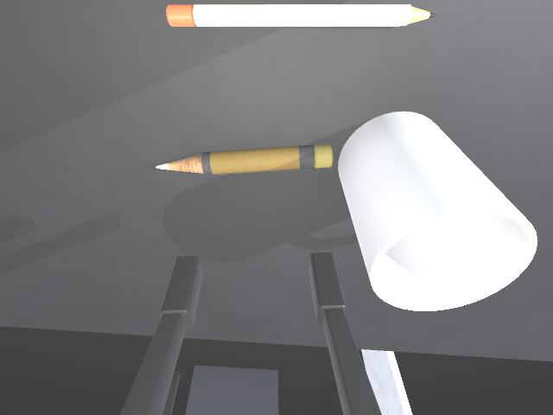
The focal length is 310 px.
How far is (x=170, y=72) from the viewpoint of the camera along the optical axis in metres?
0.185

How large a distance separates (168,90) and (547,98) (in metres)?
0.240

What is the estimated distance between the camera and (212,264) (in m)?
0.295

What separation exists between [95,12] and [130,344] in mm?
2292

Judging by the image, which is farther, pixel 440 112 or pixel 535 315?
pixel 535 315

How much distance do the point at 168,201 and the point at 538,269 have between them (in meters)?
0.354

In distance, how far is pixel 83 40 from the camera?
0.174 metres

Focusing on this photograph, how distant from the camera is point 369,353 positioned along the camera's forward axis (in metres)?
1.741

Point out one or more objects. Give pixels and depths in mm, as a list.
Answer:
- mug (417,190): 141 mm
- pencil (293,15): 159 mm
- marker (256,160): 206 mm

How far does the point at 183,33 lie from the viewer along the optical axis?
0.172 meters

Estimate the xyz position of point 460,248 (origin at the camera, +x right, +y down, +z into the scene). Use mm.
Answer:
(110, 25, 185)

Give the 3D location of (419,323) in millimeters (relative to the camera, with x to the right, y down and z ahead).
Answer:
(169, 137, 365)

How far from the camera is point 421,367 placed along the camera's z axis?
7.454ft

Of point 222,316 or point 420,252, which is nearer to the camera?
point 420,252

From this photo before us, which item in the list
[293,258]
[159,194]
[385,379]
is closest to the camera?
[159,194]

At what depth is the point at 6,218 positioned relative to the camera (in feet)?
0.844

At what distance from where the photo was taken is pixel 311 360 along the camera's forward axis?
7.196 feet

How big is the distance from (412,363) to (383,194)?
8.329 feet
